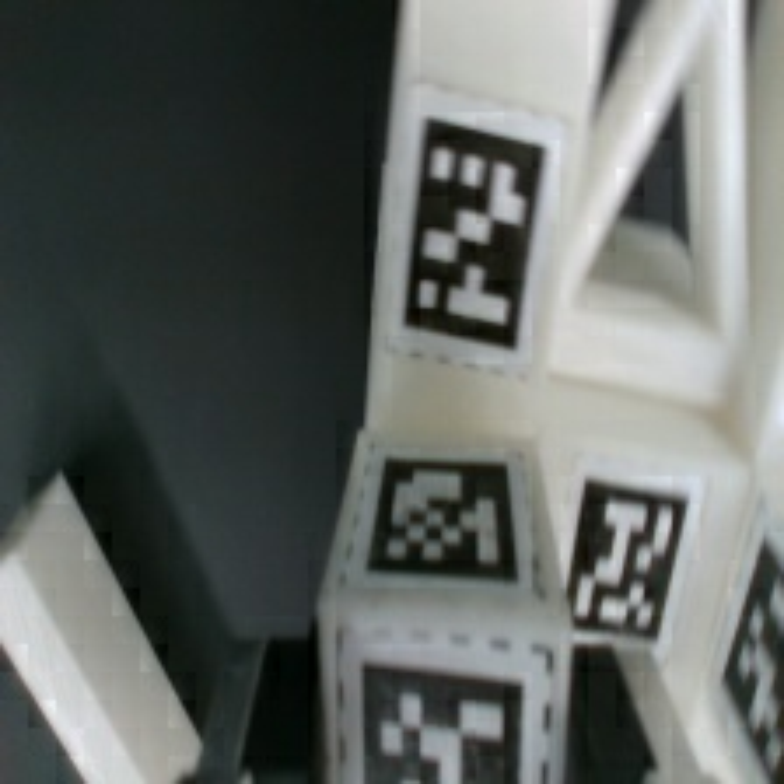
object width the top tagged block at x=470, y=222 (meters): 0.036
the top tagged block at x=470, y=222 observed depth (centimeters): 12.1
